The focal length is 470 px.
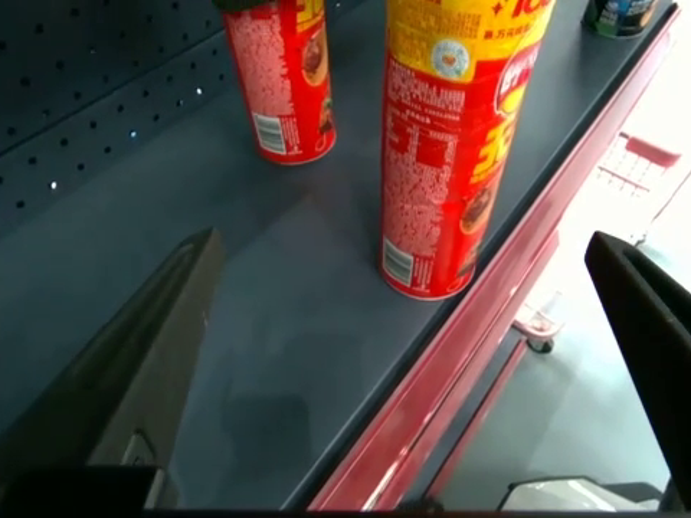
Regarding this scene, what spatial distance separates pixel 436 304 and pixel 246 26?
0.211 meters

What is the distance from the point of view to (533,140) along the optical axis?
40.0 cm

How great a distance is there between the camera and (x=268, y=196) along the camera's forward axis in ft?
1.241

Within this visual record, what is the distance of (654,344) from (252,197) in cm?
32.3

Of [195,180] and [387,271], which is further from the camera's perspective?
[195,180]

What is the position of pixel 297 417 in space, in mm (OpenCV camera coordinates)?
(-27, 91, 269)

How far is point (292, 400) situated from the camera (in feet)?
0.906

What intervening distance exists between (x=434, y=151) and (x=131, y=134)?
0.969 feet

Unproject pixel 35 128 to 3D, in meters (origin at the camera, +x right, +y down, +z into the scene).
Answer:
(-0.220, -0.093, 0.348)

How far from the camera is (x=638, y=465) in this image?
111.8 centimetres

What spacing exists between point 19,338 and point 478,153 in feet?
1.005

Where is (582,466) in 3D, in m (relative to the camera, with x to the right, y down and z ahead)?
(0.583, 0.513, 1.113)

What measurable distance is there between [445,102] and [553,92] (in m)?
0.300

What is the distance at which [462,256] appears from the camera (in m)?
0.284

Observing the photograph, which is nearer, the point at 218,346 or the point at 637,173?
the point at 218,346

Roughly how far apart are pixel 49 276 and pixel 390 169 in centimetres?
25.6

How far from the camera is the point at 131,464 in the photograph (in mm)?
77

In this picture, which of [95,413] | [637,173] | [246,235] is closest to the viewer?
[95,413]

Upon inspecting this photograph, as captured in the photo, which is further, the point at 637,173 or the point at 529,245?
the point at 637,173

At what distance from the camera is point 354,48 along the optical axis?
511 millimetres

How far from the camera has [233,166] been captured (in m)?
0.402

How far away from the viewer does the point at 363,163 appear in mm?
396

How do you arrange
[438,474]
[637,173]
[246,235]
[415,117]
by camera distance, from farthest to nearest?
[438,474]
[637,173]
[246,235]
[415,117]
